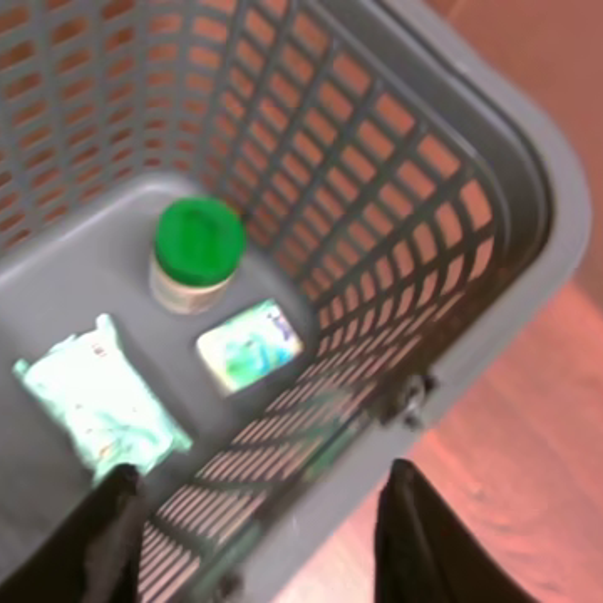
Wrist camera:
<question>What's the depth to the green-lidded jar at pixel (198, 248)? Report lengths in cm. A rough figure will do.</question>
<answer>40 cm</answer>
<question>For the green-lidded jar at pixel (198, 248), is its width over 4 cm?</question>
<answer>yes</answer>
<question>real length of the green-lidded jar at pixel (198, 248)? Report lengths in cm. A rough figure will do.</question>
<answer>9 cm</answer>
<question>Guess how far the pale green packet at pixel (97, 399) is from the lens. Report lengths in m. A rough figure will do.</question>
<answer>0.40 m</answer>
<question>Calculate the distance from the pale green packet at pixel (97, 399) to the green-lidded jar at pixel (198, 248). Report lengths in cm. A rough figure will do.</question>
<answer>13 cm</answer>
